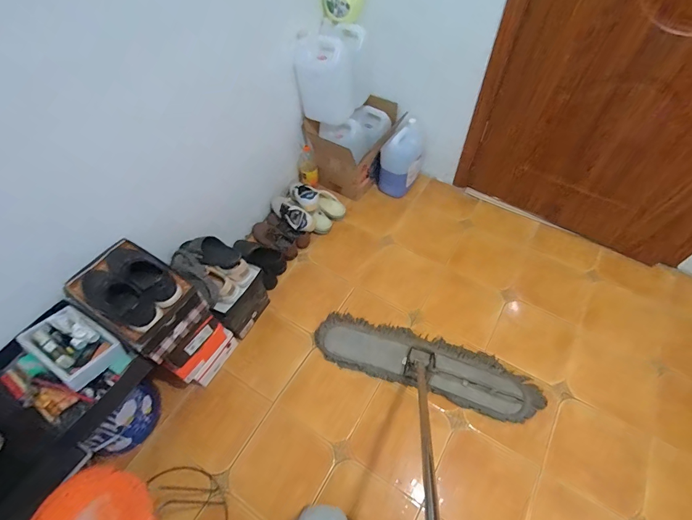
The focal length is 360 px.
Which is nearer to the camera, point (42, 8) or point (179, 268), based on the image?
point (42, 8)

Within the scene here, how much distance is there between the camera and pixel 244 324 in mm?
1427

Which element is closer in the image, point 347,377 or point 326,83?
point 347,377

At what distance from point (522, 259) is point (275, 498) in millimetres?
1413

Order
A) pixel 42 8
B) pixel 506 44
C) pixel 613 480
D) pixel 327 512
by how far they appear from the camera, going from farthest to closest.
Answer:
pixel 506 44, pixel 613 480, pixel 327 512, pixel 42 8

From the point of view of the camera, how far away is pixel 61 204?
98.0cm

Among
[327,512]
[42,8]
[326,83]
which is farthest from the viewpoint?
[326,83]

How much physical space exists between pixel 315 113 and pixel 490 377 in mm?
1347

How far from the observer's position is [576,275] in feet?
5.264

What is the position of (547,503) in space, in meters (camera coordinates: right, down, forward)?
(0.632, 0.763, 1.141)

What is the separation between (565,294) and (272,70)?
1.550 meters

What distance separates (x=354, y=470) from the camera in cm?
121.7

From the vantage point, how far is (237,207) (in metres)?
1.657

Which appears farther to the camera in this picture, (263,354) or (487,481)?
(263,354)

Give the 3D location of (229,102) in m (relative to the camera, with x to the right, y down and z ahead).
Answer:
(-0.437, -0.592, 1.368)

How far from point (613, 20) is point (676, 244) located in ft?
3.028

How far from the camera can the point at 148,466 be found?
3.973 ft

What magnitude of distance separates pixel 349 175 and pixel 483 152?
646mm

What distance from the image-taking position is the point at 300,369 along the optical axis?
140.6cm

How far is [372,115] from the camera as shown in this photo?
5.754 ft

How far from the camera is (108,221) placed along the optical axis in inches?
46.13

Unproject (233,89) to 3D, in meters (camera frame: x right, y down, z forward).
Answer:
(-0.419, -0.632, 1.353)

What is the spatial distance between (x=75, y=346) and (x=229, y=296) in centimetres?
45.7
